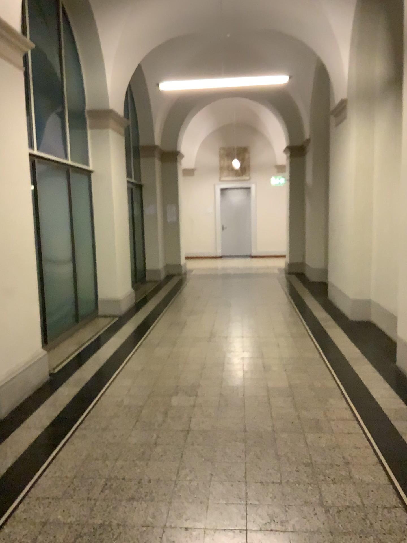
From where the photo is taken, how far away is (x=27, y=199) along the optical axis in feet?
12.6

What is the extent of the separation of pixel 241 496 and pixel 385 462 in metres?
0.94

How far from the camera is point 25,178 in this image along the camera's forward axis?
384 centimetres

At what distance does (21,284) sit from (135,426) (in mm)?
1561

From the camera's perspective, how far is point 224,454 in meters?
2.87

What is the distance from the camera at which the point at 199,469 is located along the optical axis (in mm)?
2713

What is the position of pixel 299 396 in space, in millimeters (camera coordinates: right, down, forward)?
(790, 1076, 3727)

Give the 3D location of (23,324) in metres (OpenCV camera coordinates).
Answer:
(-1.53, 0.50, 3.88)

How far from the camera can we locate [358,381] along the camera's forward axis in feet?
13.1

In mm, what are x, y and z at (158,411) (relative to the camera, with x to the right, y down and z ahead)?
(-337, 1127, 3508)

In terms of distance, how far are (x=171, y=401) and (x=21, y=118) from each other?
2.65m

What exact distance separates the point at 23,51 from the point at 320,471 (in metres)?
3.78

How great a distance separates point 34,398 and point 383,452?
107 inches

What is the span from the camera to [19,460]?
9.29ft

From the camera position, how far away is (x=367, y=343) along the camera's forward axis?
490 centimetres

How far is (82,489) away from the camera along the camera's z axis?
253 cm

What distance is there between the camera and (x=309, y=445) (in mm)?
2951

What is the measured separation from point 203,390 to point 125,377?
814mm
